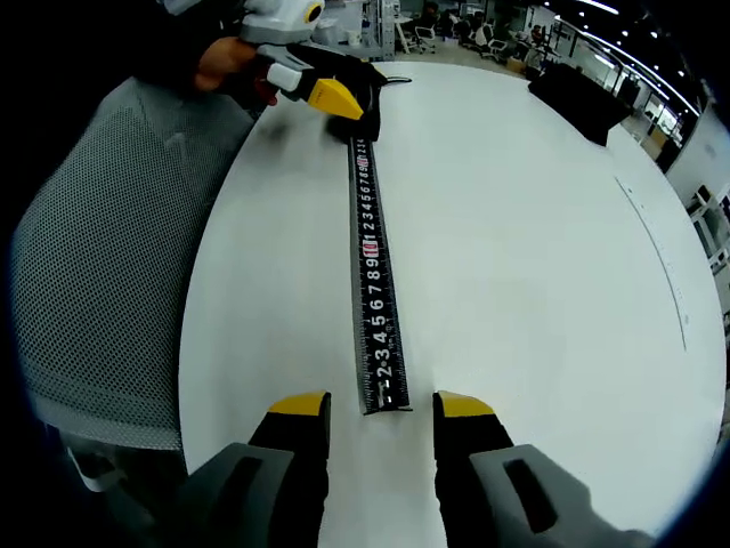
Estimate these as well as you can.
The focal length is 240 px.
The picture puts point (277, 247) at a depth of 7.0 inches.
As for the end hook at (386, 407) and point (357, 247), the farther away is point (357, 247).
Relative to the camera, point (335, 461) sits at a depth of 4.5 inches.
